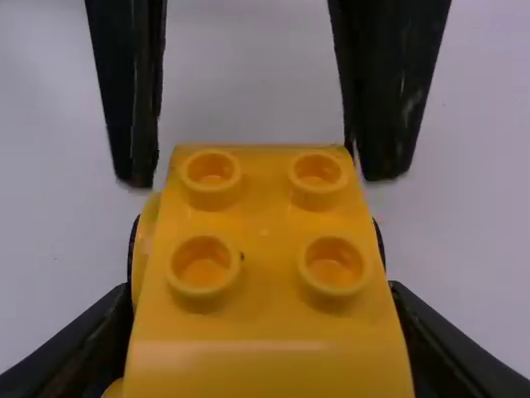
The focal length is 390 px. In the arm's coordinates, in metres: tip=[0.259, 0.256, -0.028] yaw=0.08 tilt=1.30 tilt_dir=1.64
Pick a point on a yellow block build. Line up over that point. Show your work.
Yellow block build: at (262, 297)
Going straight down, the gripper lands at: (260, 306)
Offset right in the picture ≈ -0.001 m
Offset up in the picture ≈ -0.022 m (measured parallel to the ground, though from here the point appears above the landing spot)
Picture right, in the arm's axes = (cos(yaw), sin(yaw)) = (cos(0.08), sin(0.08)) = (0.997, 0.080)
Picture up, in the arm's axes = (-sin(yaw), cos(yaw)) = (-0.080, 0.997)
Move = offset right · picture right + offset up · picture up = -0.001 · (0.997, 0.080) + (-0.022) · (-0.080, 0.997) = (0.001, -0.022) m
Goal = tip + move = (0.259, 0.256) + (0.001, -0.022) = (0.260, 0.234) m
Distance to move = √(0.001² + (-0.022)²) = 0.022 m
Lined up before the move (within 0.02 m)? 0.022 ≥ 0.02, so no
